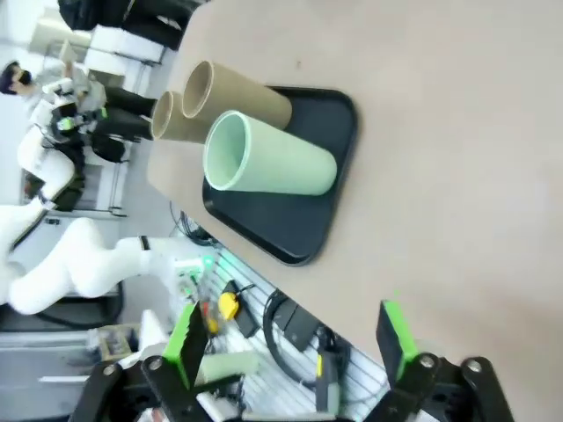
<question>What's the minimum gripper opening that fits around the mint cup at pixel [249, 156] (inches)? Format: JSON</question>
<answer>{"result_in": 2.9}</answer>
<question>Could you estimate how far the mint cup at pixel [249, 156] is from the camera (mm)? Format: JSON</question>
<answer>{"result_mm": 309}</answer>
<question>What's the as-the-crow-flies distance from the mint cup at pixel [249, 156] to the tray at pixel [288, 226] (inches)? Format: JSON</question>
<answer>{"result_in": 7.6}</answer>
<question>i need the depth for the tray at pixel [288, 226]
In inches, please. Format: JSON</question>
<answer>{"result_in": 19.1}</answer>
